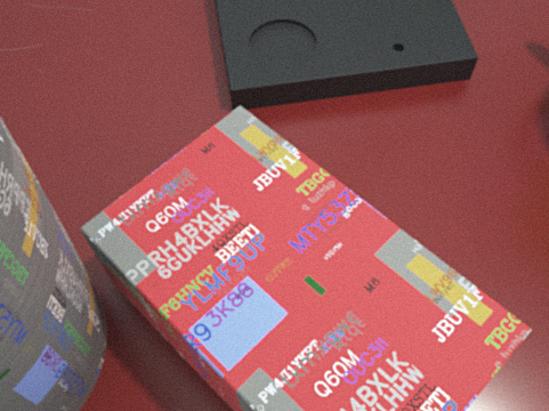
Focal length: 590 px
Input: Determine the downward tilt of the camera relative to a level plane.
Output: 58 degrees.
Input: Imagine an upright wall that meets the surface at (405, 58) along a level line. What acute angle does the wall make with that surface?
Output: 90 degrees.
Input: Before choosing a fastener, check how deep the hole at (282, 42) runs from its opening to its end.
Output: 0.003 m.
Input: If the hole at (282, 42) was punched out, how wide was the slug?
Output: 0.044 m.
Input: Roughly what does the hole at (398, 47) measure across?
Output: 0.007 m.
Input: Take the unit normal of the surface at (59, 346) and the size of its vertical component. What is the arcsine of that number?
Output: 3 degrees.
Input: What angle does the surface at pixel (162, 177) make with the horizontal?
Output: 0 degrees.
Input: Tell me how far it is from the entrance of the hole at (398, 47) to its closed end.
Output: 0.006 m.
